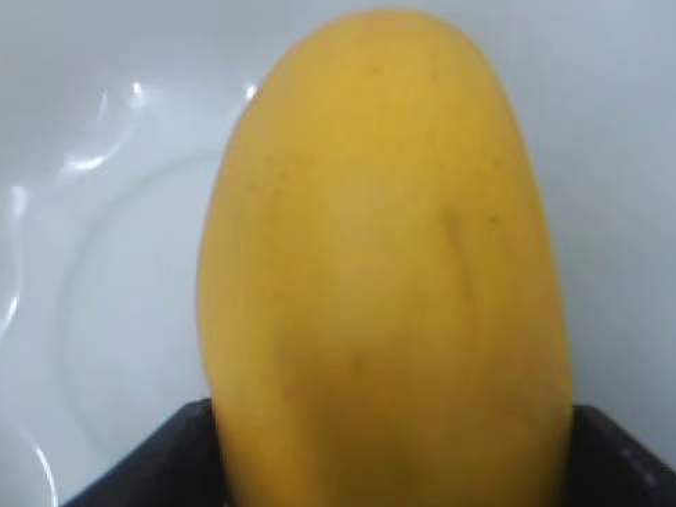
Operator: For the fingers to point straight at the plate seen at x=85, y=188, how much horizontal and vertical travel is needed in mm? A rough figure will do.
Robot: left: 76, then up: 30
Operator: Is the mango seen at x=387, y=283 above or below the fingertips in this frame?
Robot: Above
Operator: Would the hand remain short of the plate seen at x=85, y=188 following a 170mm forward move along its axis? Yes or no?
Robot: No
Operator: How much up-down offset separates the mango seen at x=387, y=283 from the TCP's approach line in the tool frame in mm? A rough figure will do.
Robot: up: 41
